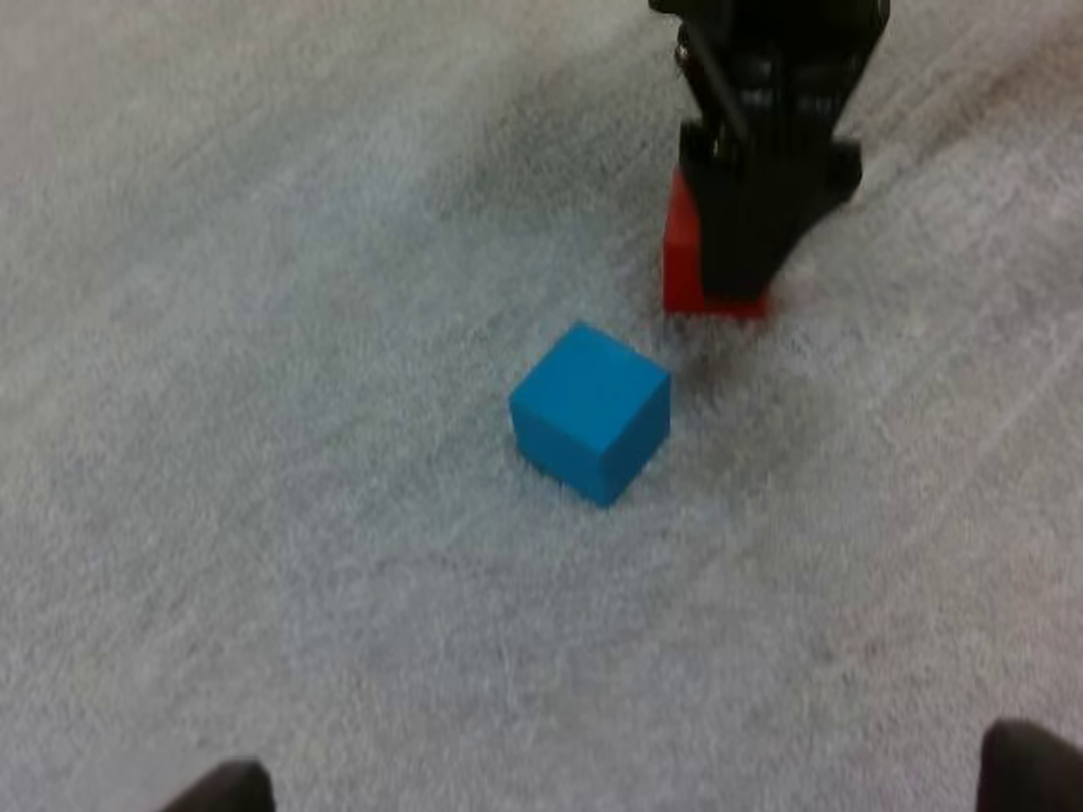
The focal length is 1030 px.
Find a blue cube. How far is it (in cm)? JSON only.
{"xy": [593, 405], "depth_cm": 34.2}
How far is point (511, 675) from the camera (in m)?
0.354
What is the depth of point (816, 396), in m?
0.381
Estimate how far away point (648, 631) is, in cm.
35.3
